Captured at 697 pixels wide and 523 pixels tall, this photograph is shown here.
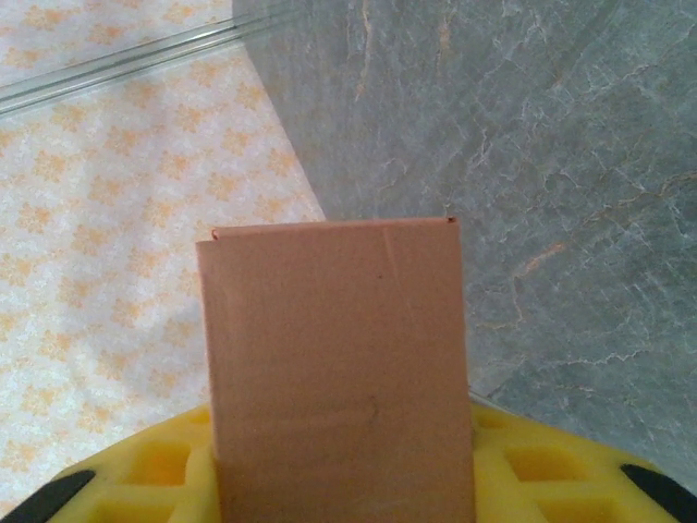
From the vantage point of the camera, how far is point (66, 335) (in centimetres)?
73.2

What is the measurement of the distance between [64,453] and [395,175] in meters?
0.74

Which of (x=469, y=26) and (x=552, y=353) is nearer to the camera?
(x=469, y=26)

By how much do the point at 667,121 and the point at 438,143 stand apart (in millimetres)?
192

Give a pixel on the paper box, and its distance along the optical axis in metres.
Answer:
(340, 360), 0.064 metres

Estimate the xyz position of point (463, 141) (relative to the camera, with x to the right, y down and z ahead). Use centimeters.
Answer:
(8.7, -9.2, 33.5)

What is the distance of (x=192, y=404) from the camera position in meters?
0.78

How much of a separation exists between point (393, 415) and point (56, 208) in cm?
85.6

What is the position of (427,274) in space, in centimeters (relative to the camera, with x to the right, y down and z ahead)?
(1.1, 0.2, 6.5)

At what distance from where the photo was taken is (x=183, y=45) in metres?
0.78

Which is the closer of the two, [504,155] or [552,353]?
[504,155]

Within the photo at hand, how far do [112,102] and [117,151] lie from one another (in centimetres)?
8.9

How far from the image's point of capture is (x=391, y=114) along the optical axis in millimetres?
420

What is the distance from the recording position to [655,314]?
24.6 cm

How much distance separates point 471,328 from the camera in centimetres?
47.4

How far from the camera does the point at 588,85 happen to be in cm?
22.0

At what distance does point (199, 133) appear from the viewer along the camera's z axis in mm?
805

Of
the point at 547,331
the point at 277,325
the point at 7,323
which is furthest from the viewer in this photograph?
the point at 7,323
